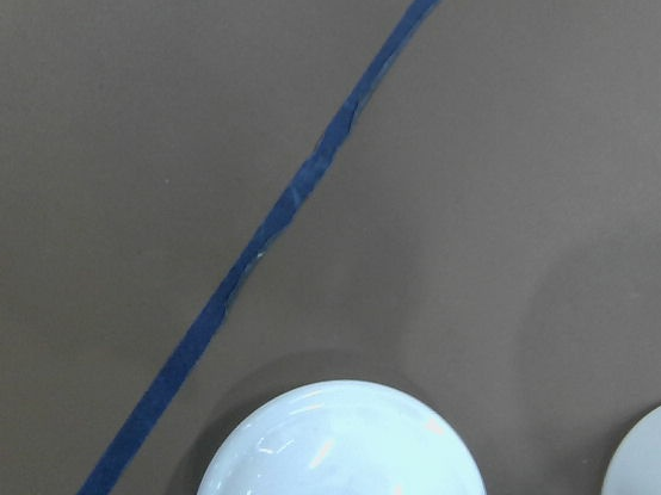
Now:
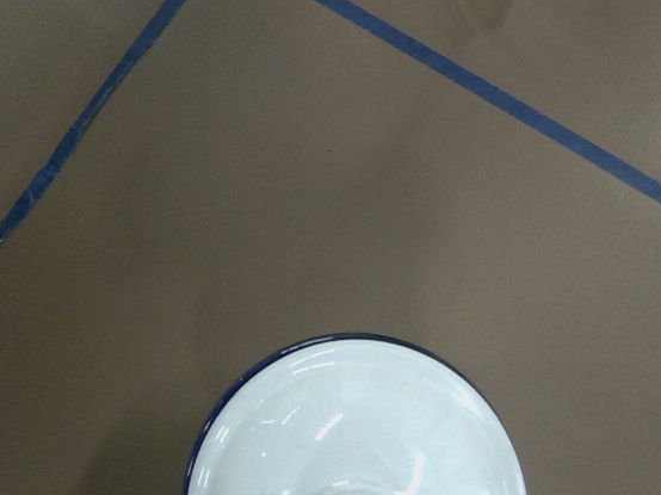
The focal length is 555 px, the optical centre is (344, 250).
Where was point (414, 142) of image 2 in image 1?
out of view
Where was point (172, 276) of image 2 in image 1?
[482, 303]
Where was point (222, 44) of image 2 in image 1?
[525, 9]
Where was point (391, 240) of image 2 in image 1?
out of view
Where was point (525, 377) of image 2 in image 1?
out of view
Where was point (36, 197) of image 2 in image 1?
[302, 197]
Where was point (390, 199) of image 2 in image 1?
out of view
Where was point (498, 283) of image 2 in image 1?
out of view
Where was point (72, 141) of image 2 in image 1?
[344, 124]
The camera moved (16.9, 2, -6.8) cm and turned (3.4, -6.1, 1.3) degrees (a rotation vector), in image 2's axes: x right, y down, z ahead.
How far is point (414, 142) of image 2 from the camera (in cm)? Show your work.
In image 1: out of view, so can't triangulate
Depth ≈ 29.5 cm
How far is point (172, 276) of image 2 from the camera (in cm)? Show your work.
In image 1: (482, 303)
Lens distortion: small
Without the rotation = (482, 303) rotated by (-3.4, 6.1, -1.3) degrees = (550, 335)
Shift in x = 550 - 172 = 378 px
Pixels from centre = 550 - 344 = 206 px
Depth = (focal length × move right - pixels from centre × move ahead) / shift = (555 × 16.9 - 206 × (-6.8)) / 378 = (9379.5 - (-1400.8)) / 378 = 10780.3 / 378 = 28.5 cm
